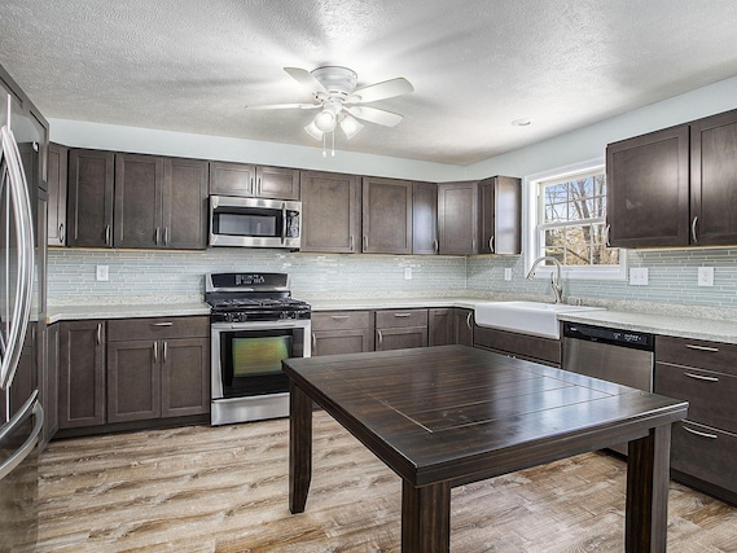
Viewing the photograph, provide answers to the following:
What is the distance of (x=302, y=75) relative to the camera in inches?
90.3

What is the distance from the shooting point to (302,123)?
3647mm

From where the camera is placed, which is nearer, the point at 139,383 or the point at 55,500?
the point at 55,500

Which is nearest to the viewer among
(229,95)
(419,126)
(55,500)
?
(55,500)

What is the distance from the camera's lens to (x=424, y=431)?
3.91 feet

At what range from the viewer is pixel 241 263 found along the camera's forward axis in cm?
405

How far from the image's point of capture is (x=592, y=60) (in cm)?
257

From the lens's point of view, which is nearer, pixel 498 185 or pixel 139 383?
pixel 139 383

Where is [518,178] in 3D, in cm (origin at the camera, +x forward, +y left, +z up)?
(439, -145, 95)

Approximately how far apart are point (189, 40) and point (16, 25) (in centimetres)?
82

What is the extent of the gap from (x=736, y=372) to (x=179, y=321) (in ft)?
11.0

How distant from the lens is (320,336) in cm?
377

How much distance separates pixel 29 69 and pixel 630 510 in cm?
370

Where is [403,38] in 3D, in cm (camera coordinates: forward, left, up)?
(230, -18, 122)

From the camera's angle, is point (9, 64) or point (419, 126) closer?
point (9, 64)

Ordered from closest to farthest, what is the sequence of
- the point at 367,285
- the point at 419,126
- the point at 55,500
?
the point at 55,500 < the point at 419,126 < the point at 367,285

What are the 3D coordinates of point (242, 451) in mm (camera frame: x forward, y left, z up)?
(2891, 823, -1142)

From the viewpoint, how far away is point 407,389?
1.60m

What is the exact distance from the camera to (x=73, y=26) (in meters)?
2.16

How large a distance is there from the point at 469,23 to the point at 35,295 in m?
2.22

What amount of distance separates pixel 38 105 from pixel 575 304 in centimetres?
445

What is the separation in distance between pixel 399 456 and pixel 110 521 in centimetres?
177

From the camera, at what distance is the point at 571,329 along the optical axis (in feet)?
10.2
